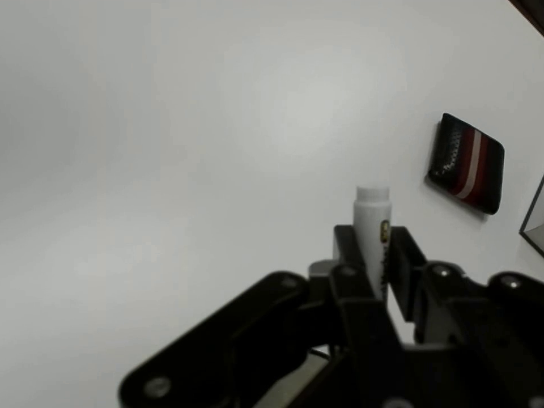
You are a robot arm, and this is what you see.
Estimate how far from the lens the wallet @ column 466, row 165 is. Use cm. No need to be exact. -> 46 cm
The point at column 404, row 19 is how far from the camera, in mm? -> 563 mm
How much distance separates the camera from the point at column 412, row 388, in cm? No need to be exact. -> 7 cm
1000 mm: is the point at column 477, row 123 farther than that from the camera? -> no
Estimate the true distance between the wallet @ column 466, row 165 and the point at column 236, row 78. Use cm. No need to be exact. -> 27 cm
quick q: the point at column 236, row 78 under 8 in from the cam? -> no
